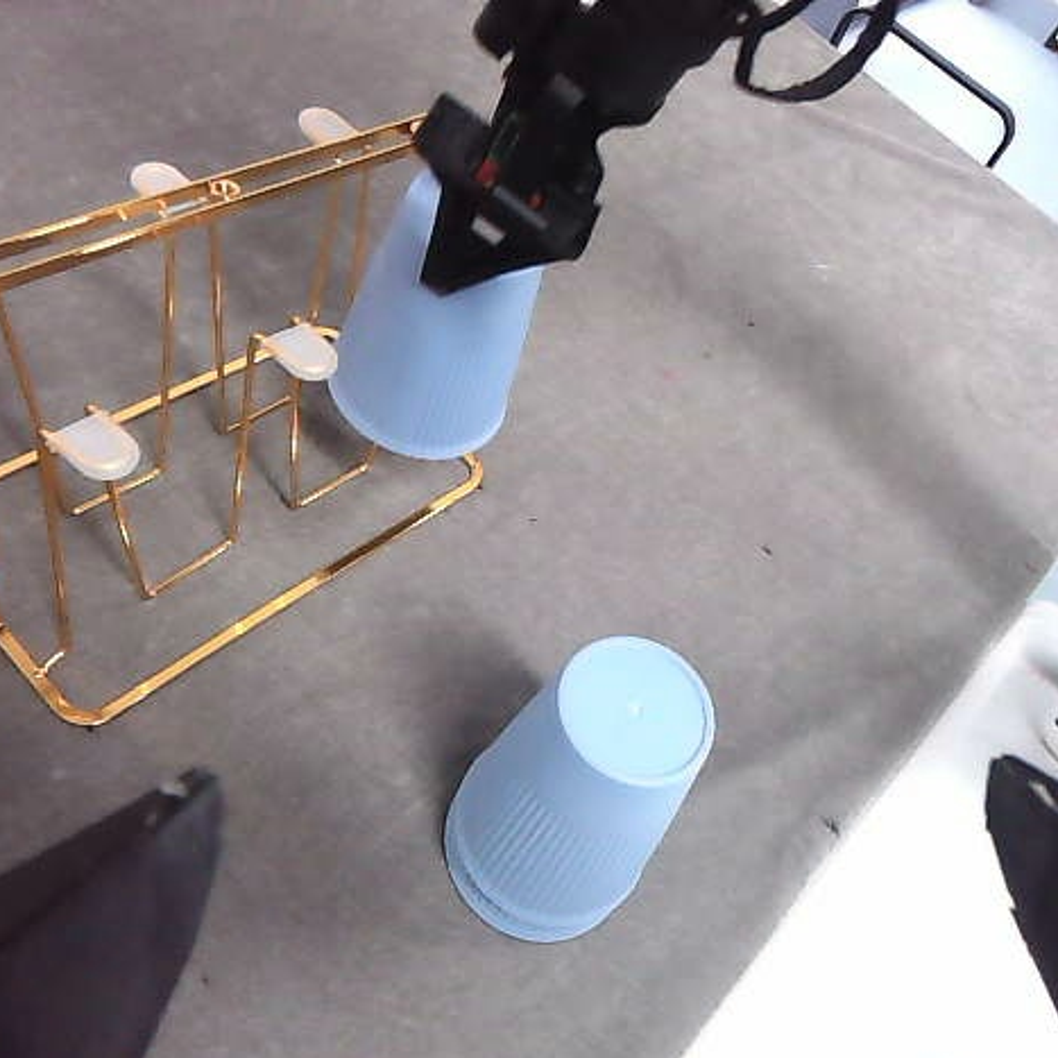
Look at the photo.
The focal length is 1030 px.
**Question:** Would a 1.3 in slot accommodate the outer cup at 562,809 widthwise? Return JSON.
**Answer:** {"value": false}

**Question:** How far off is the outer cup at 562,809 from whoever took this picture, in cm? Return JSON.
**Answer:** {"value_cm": 35.3}

